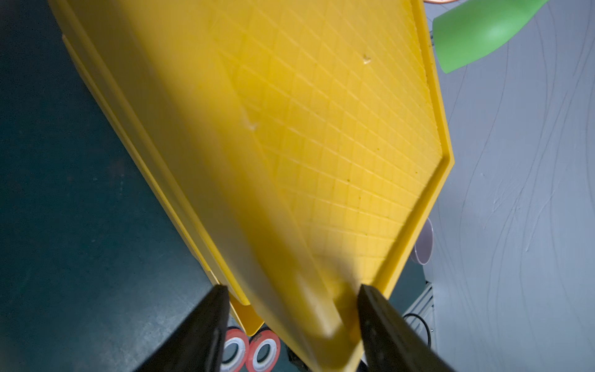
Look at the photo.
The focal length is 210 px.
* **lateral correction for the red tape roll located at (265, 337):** Left.
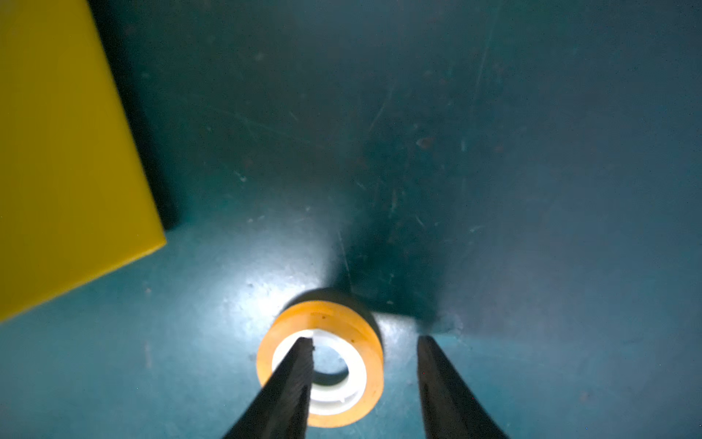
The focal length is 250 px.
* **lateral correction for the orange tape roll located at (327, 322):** Left.
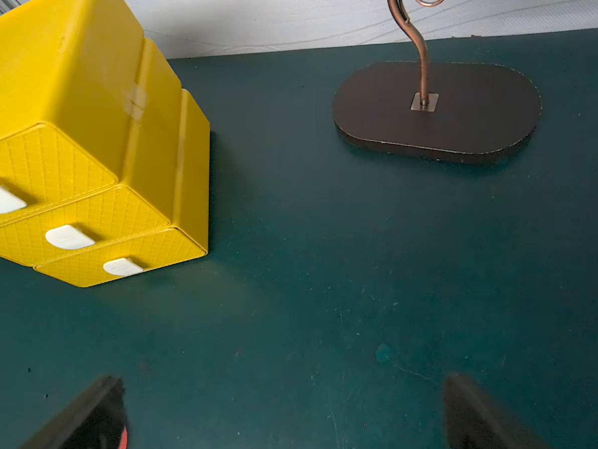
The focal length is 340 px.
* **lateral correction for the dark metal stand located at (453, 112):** Right.
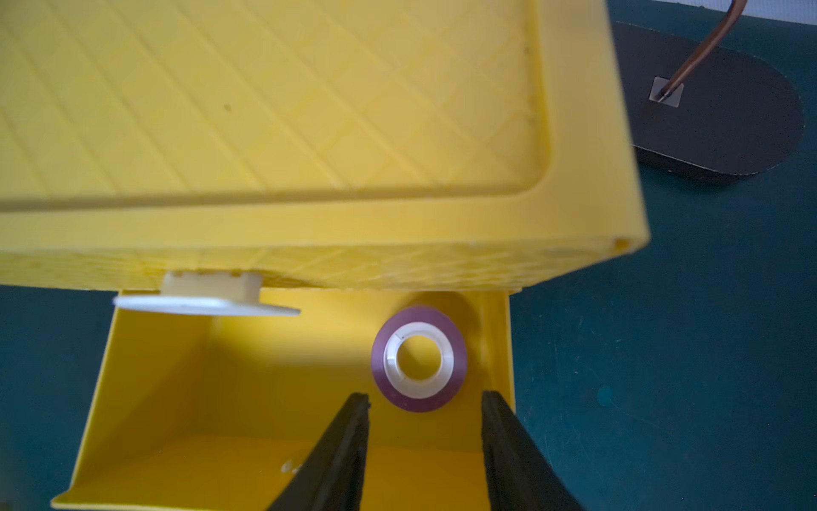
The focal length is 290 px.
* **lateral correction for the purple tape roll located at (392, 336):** Left.
